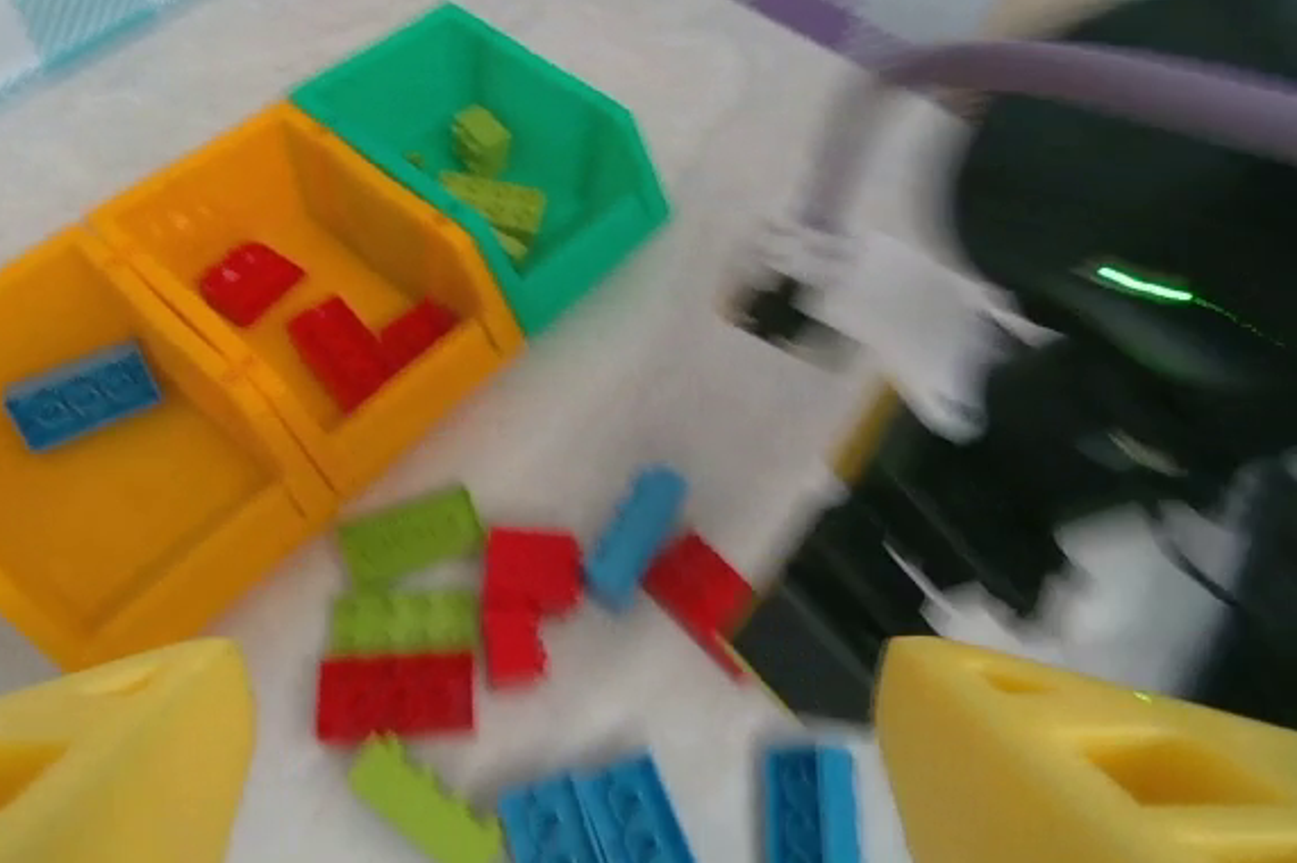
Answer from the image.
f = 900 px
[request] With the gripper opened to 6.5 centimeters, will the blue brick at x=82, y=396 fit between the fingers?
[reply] Yes.
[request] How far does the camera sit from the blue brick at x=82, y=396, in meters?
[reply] Estimated at 0.425 meters.
